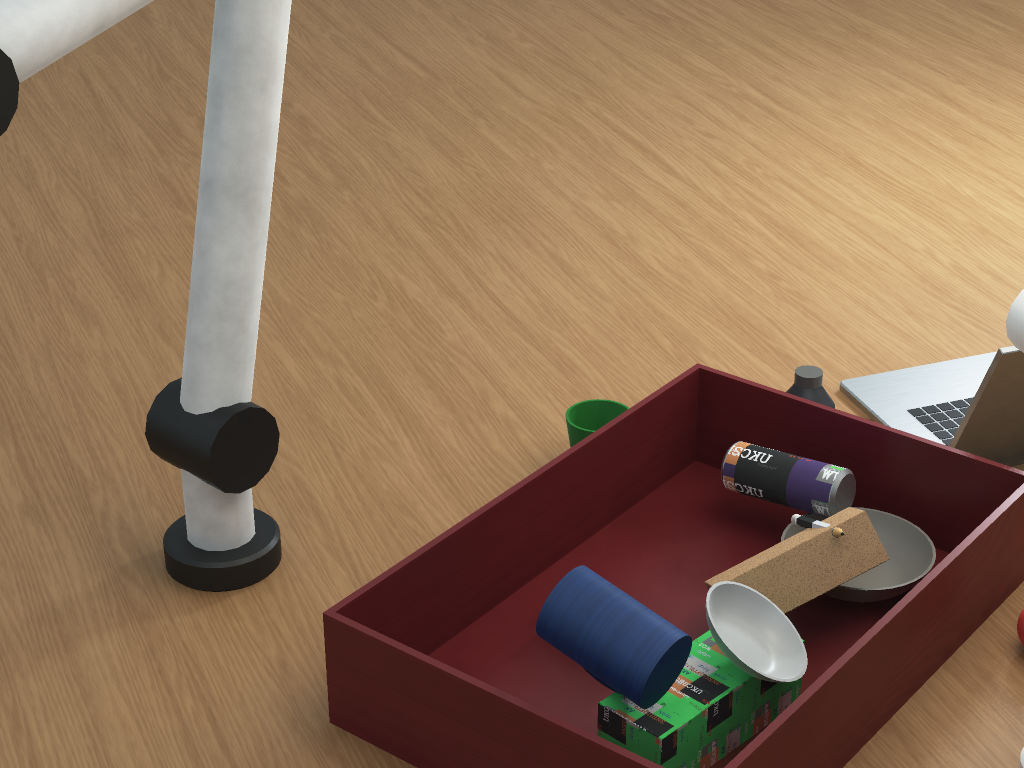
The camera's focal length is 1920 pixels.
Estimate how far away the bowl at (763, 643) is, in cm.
166.1
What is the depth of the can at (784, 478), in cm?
197.6
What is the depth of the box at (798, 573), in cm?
186.1
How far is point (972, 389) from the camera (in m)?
2.28
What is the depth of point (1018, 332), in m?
1.42
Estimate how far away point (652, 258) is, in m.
2.65
